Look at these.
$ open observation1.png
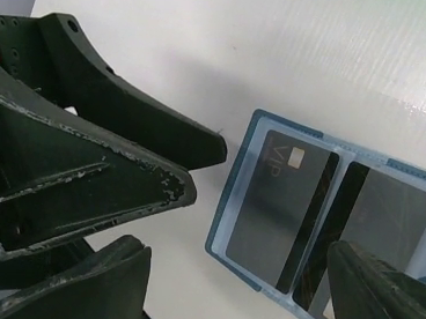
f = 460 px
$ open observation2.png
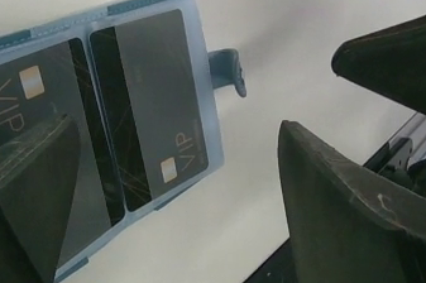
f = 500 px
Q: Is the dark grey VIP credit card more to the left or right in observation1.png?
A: Right
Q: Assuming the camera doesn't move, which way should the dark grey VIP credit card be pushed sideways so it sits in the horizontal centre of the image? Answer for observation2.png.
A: Right
